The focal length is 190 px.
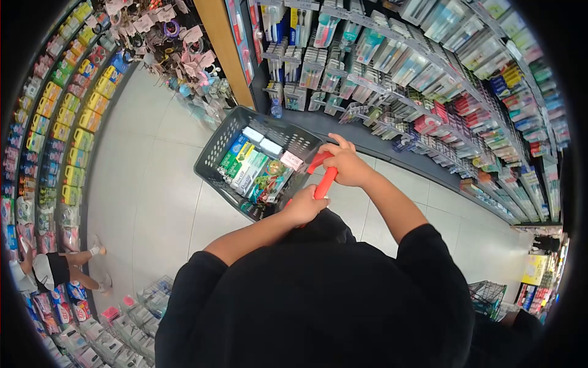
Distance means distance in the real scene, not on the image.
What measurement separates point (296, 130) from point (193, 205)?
3.026ft

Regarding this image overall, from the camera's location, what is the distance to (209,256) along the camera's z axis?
0.285m

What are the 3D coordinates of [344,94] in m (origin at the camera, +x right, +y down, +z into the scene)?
(0.282, -0.481, 0.826)

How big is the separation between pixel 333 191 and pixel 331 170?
2.684 ft

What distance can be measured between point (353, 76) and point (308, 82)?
0.856 feet

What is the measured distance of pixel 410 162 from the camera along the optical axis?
1156 mm

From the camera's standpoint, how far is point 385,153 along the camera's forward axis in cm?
112.4

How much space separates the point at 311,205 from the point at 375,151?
965 millimetres

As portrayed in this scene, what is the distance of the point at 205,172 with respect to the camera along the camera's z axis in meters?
0.860

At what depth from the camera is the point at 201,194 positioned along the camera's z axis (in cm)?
119.7

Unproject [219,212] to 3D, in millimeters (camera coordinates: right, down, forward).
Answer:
(-468, 151, 1213)

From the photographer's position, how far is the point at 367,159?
4.153 ft

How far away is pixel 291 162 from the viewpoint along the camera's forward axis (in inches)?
37.20

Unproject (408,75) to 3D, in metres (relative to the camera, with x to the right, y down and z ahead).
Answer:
(0.474, -0.450, 0.525)

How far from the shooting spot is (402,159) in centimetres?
115.4

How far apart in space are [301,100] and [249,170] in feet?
1.615

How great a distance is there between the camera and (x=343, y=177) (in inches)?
15.89
